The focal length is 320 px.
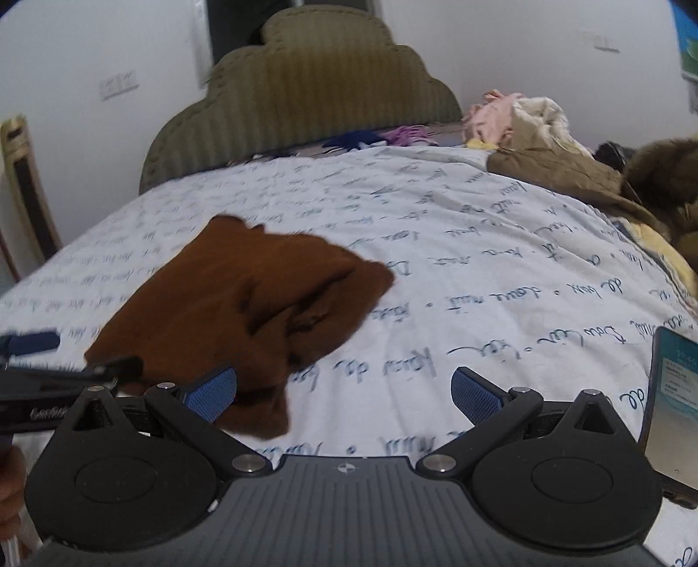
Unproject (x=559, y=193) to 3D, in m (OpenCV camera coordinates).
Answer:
(0.348, -0.160, 0.429)

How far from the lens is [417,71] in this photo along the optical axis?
5.592 feet

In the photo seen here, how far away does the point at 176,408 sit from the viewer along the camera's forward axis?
0.073m

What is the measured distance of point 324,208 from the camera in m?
0.510

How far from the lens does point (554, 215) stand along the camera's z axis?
14.35 inches

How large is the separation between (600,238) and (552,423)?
378mm

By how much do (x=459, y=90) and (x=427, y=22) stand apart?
59.5cm

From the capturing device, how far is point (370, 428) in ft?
0.593

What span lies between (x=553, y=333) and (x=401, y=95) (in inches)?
77.06

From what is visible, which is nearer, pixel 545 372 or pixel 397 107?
pixel 545 372

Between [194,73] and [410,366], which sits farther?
[194,73]

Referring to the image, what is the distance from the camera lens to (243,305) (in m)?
0.211

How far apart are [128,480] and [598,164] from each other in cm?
67.9

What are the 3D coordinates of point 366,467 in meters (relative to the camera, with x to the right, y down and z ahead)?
(0.004, 0.034, 0.056)

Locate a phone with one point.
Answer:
[672, 406]

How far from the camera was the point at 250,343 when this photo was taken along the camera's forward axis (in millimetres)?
186

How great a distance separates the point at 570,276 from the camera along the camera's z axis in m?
0.271

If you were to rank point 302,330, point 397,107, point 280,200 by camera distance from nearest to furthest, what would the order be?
point 302,330
point 280,200
point 397,107
